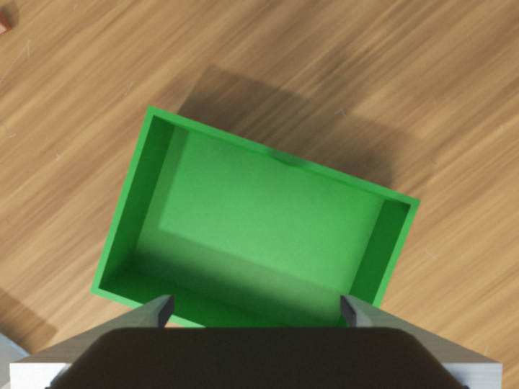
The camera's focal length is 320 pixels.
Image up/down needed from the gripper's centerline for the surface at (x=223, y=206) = up
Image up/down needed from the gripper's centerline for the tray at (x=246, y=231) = up
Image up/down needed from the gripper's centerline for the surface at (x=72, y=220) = up
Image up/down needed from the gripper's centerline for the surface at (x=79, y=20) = up
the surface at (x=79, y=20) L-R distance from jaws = 4 inches left
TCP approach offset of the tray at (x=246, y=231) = 3 inches
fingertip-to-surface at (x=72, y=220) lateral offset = 5 inches left
